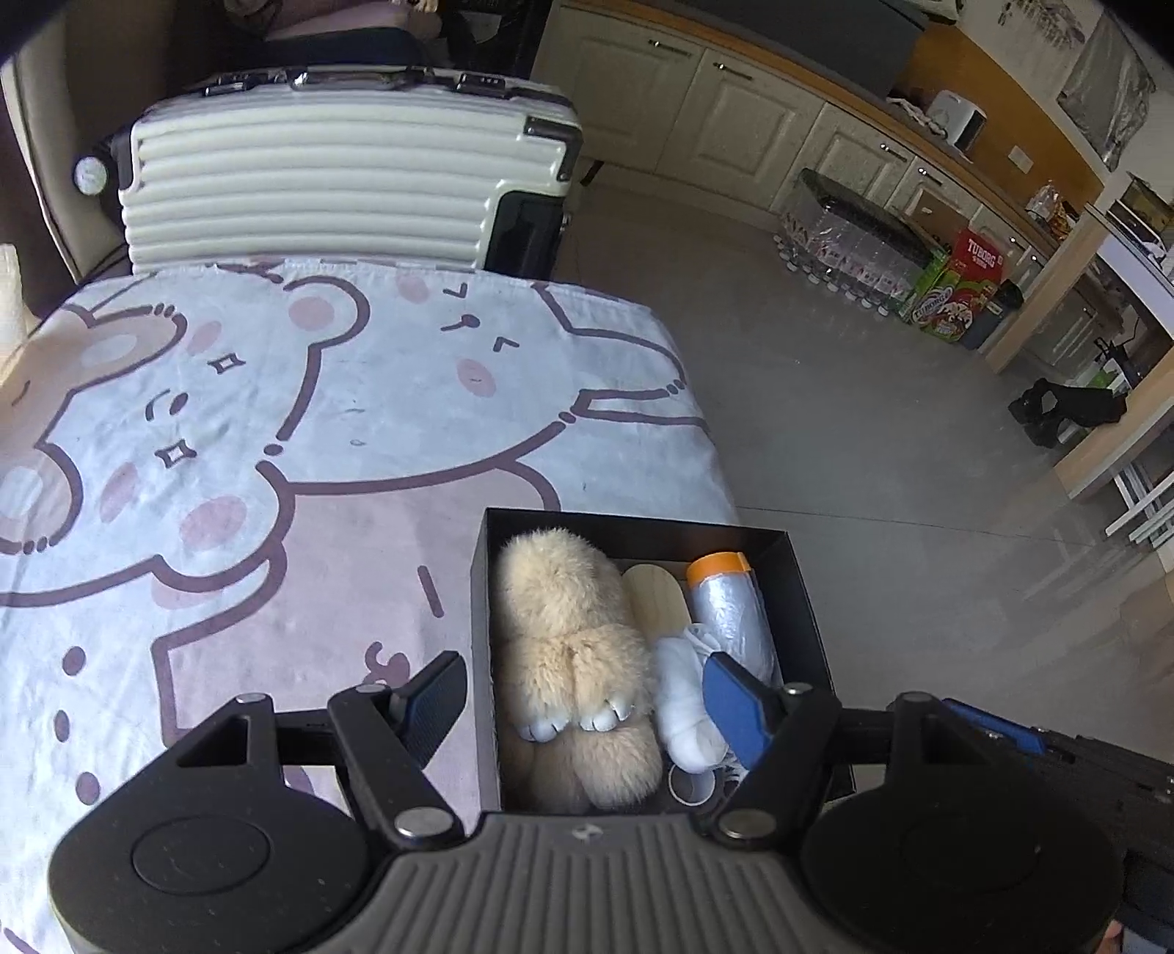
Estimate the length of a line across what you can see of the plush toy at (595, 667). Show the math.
Actual span ≈ 7.6 cm
Endpoints: (495, 678), (651, 662)
Span in the image = √((651 - 495)² + (678 - 662)²) = 157 px
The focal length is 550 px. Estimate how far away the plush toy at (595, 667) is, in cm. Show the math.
Distance from the camera = focal length · actual span / span in the image = 550 · 7.6 / 157 = 26.6 cm
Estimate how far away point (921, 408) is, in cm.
105.8
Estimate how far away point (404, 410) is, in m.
0.398
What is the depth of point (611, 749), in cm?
25.1
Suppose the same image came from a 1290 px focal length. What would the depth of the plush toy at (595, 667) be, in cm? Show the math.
Distance from the camera = focal length · actual span / span in the image = 1290 · 7.6 / 157 = 62.4 cm
